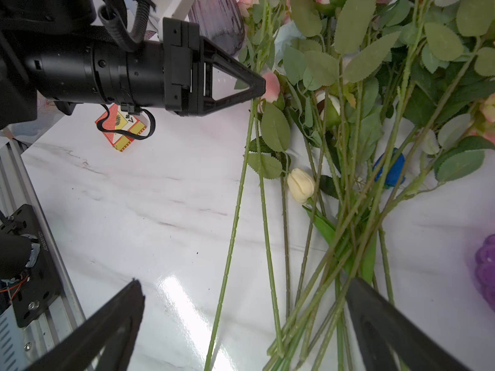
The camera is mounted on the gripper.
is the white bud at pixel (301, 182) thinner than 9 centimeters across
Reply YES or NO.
YES.
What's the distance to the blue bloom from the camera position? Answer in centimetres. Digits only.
24.7
